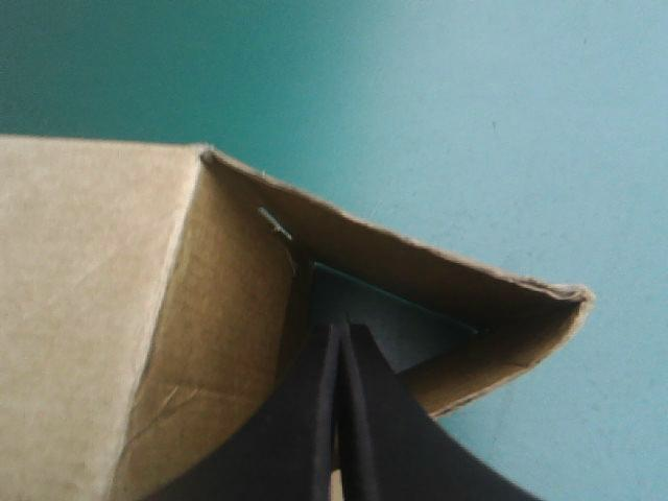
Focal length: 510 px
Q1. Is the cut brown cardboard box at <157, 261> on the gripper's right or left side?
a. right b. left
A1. b

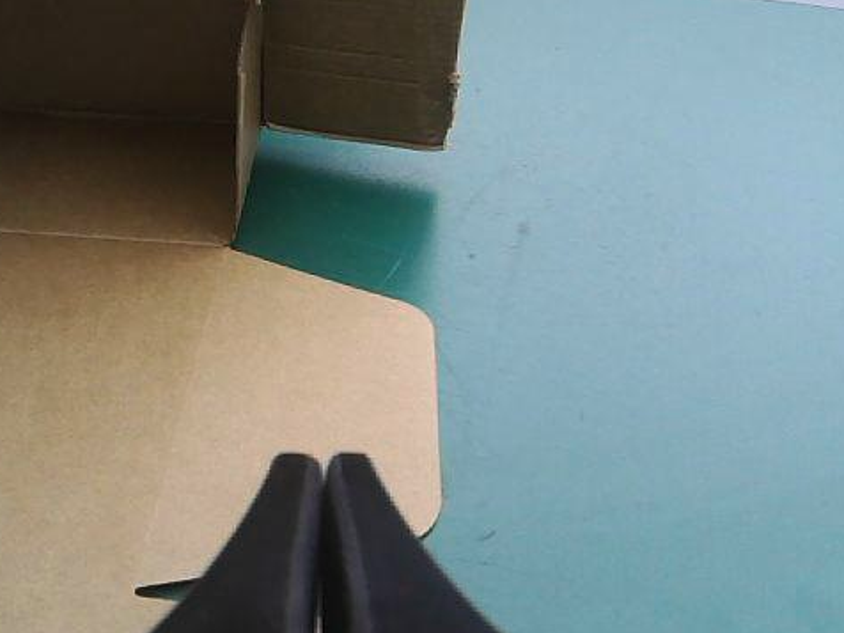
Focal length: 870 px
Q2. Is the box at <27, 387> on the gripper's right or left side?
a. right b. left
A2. b

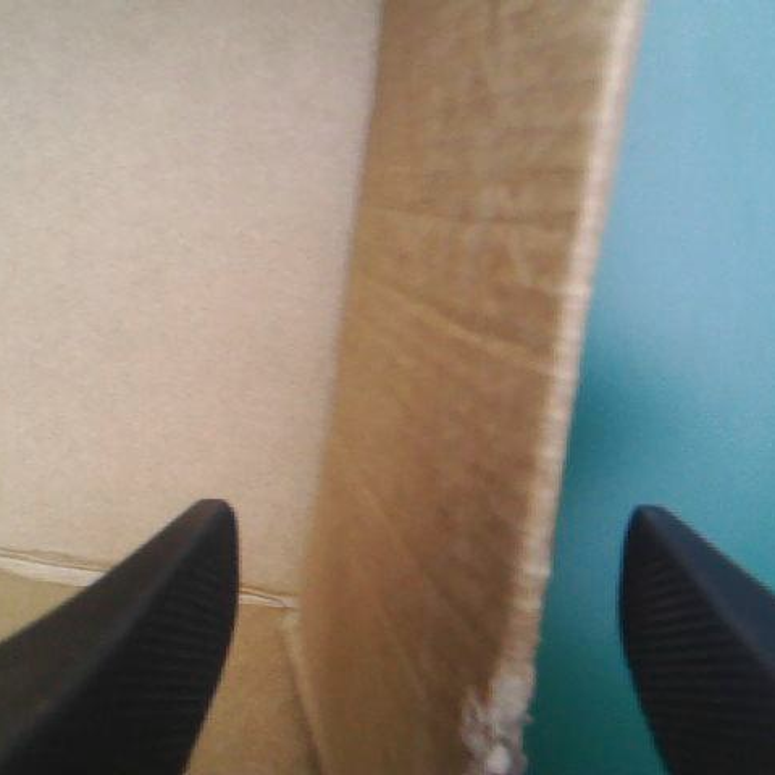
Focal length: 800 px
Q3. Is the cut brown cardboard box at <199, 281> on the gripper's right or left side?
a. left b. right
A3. a

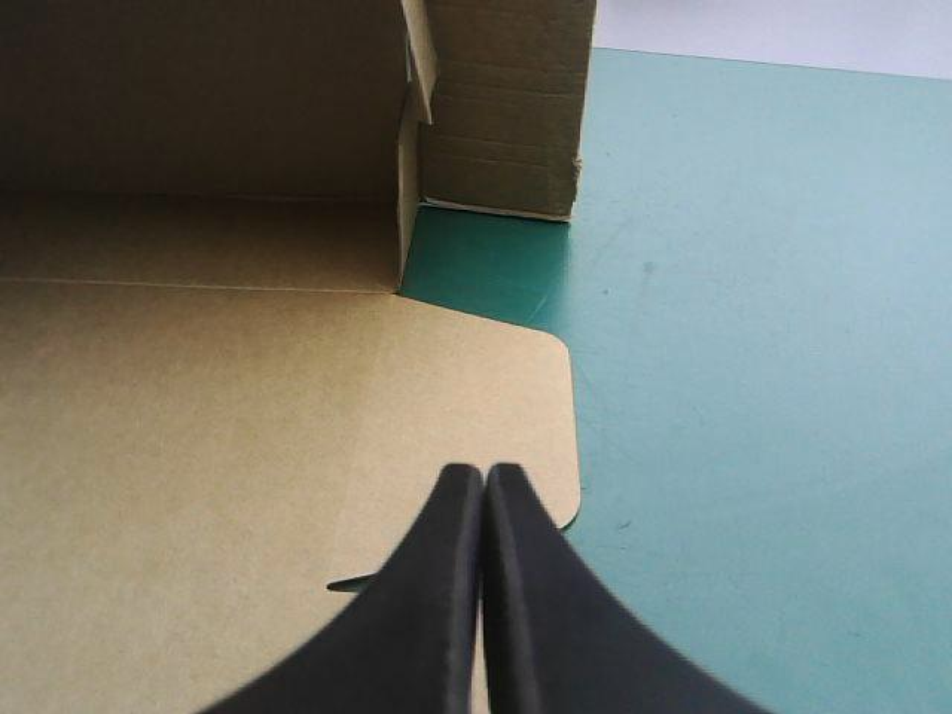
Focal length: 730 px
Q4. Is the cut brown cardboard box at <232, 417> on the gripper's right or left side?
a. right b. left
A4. b

